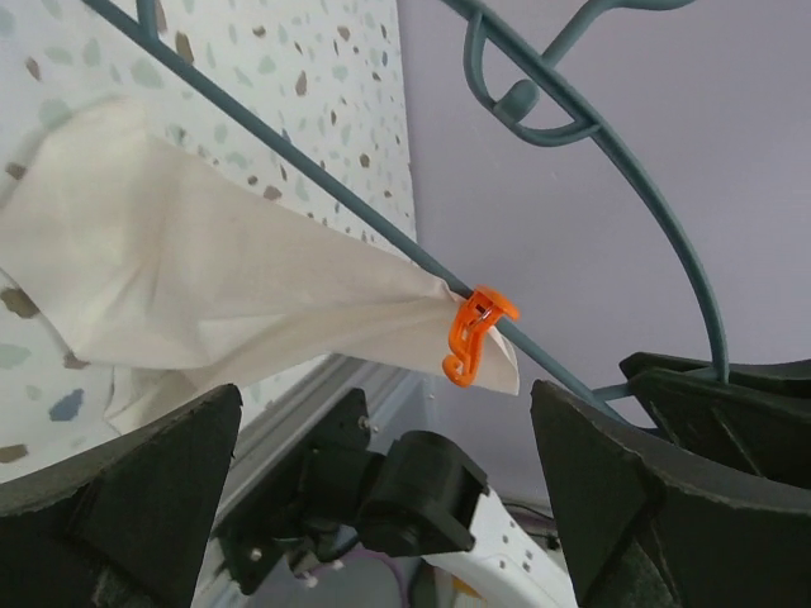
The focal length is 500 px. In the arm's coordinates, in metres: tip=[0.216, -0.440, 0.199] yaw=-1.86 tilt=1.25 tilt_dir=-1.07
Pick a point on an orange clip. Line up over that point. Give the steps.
Orange clip: pixel (472, 337)
Going straight down, the gripper lands at: (23, 341)
Gap right in the image ~ 0.068 m
Gap up in the image ~ 0.007 m
Image right, in the arm's axes = (cos(yaw), sin(yaw)) = (cos(-1.86), sin(-1.86)) = (-0.285, -0.958)
Image up, in the arm's axes = (-sin(yaw), cos(yaw)) = (0.958, -0.285)
Move = gap right * image right + gap up * image up = 0.068 * (-0.285, -0.958) + 0.007 * (0.958, -0.285) = (-0.013, -0.067) m
New position = tip + move = (0.216, -0.440) + (-0.013, -0.067) = (0.203, -0.507) m
Distance to move = sqrt((-0.013)**2 + (-0.067)**2) = 0.068 m
Already lined up (within 0.02 m)? 0.068 >= 0.02, so no
